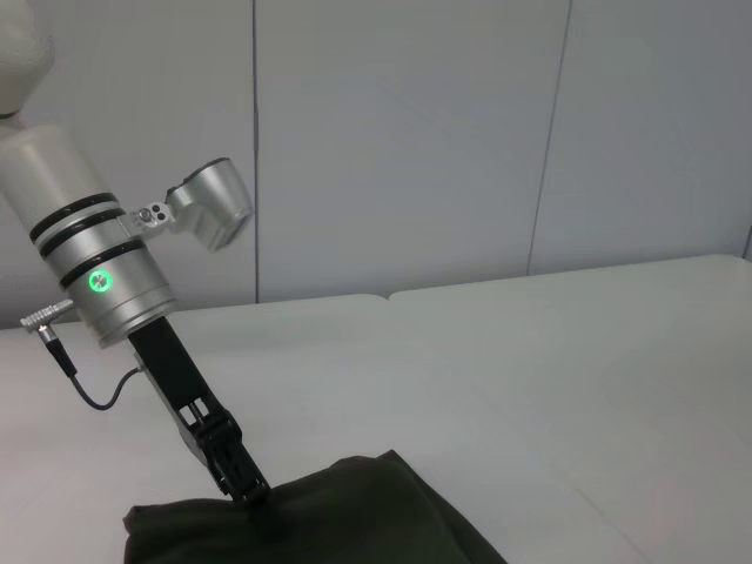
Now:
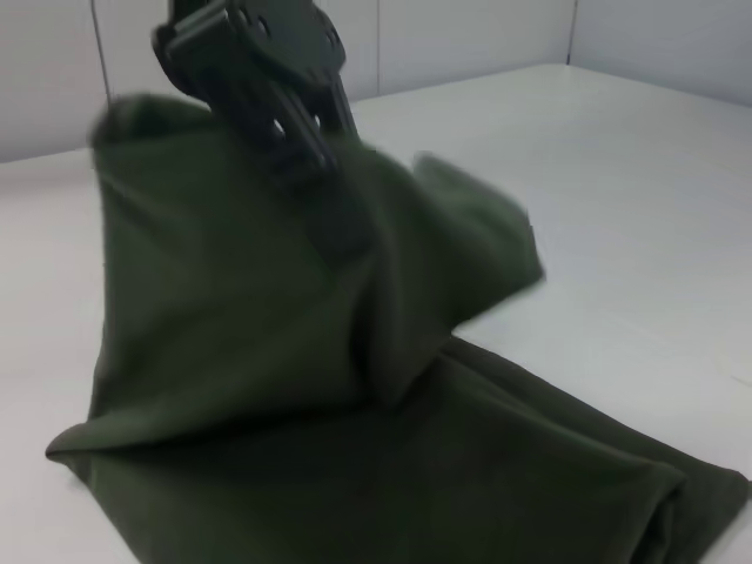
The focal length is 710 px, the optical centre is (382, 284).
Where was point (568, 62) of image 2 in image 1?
[743, 254]
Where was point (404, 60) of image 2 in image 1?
[561, 241]
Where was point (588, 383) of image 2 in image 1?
out of view
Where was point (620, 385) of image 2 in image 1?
out of view
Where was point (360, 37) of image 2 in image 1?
[517, 216]
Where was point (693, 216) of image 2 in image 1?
out of view
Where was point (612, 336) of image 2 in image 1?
out of view
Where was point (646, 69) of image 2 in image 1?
out of view
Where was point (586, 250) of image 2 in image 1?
out of view
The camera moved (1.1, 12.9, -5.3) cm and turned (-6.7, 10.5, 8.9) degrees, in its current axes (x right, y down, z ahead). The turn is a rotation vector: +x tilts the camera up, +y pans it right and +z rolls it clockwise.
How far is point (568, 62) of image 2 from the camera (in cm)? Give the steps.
In image 1: (743, 254)
Lens distortion: small
Without the rotation = (743, 254) rotated by (6.7, -10.5, -8.9) degrees = (582, 132)
Parallax in y = 132 - 62 = 70 px
Pixels from centre = 132 - 284 = -152 px
Depth = (focal length * move down - pixels from centre * move ahead) / parallax = (710 * 12.9 - (-152) * (-5.3)) / 70 = (9159 - 805.6) / 70 = 8353.4 / 70 = 119.3 cm
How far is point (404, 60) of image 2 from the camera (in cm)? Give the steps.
In image 1: (561, 241)
Lens distortion: small
Without the rotation = (561, 241) rotated by (6.7, -10.5, -8.9) degrees = (414, 142)
Parallax in y = 142 - 60 = 82 px
Pixels from centre = 142 - 284 = -142 px
Depth = (focal length * move down - pixels from centre * move ahead) / parallax = (710 * 12.9 - (-142) * (-5.3)) / 82 = (9159 - 752.6) / 82 = 8406.4 / 82 = 102.5 cm
